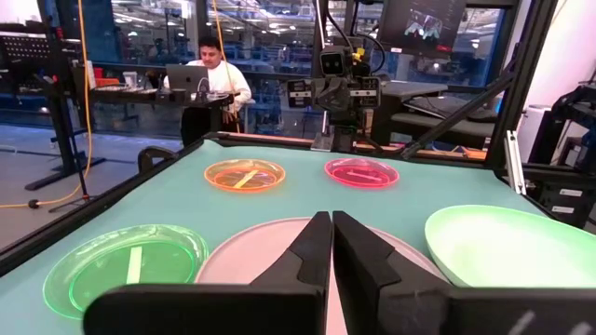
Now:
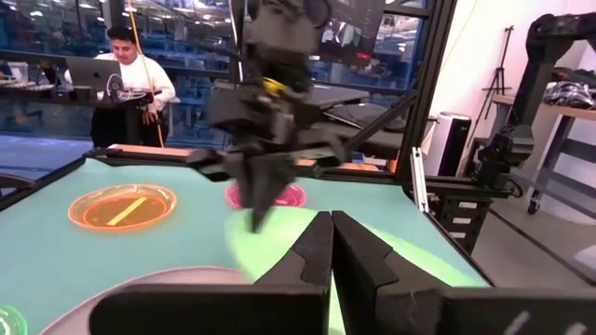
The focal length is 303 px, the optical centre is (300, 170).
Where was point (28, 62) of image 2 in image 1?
[137, 72]
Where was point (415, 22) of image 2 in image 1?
[493, 15]
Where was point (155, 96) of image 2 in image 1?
[235, 97]
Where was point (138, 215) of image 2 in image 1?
[255, 182]
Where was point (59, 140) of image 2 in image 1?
[152, 138]
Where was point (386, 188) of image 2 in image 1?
[476, 172]
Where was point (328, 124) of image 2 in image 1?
[408, 114]
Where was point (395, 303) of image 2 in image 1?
on the gripper
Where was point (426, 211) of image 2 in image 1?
[523, 193]
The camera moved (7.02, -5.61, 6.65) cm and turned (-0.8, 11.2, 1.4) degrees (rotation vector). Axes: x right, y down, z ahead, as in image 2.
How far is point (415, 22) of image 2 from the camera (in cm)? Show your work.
Same point in image 1: (493, 15)
Lens distortion: small
With the camera's turn undone = (493, 15) rotated by (0.8, -11.2, -1.4) degrees = (416, 21)
Disparity in x = 416 - 415 = 1 px, too small to triangulate
Depth ≈ 347.4 cm
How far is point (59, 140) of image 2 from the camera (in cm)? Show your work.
Same point in image 1: (152, 138)
Lens distortion: small
With the camera's turn undone = (152, 138) rotated by (0.8, -11.2, -1.4) degrees = (68, 134)
Disparity in x = 68 - 59 = 9 px, too small to triangulate
Depth ≈ 304.7 cm
